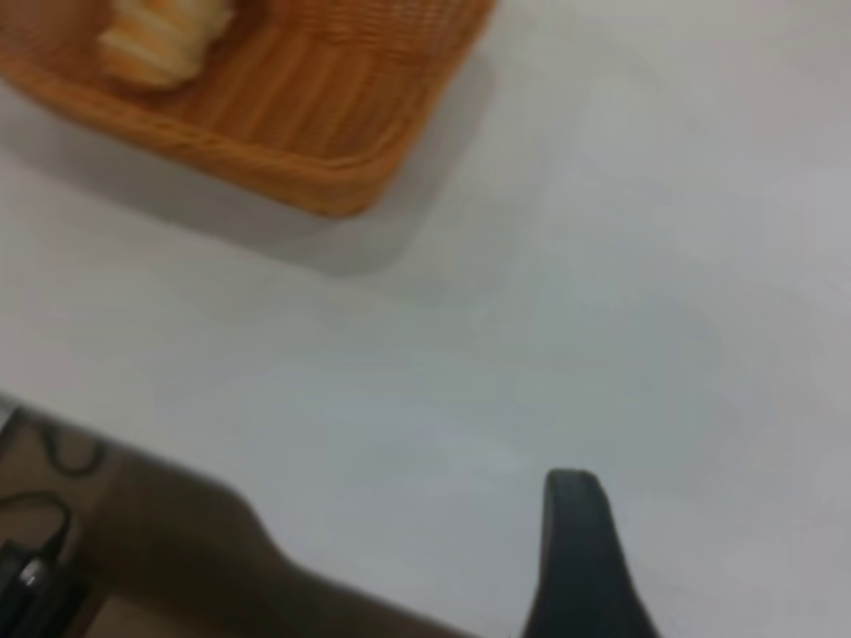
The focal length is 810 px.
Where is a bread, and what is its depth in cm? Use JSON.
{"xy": [161, 40], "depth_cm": 50.7}
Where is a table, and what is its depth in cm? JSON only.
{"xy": [638, 265], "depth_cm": 50.1}
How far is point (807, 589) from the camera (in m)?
0.413
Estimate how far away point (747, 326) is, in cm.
48.2
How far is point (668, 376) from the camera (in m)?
0.467
